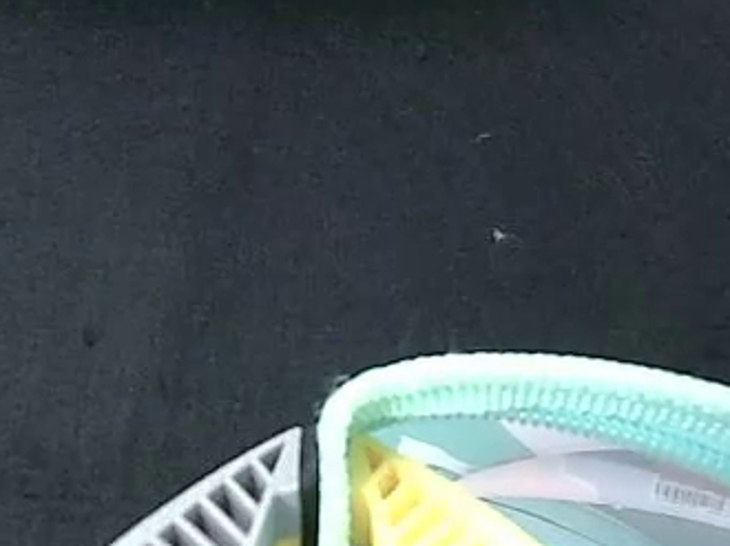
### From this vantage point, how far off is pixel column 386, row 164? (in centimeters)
around 30.7 cm

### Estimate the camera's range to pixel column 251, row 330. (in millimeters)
around 291 mm

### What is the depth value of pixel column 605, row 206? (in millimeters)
around 303 mm

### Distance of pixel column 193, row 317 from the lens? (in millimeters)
around 292 mm

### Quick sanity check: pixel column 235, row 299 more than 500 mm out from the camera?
no

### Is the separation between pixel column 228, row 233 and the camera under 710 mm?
yes

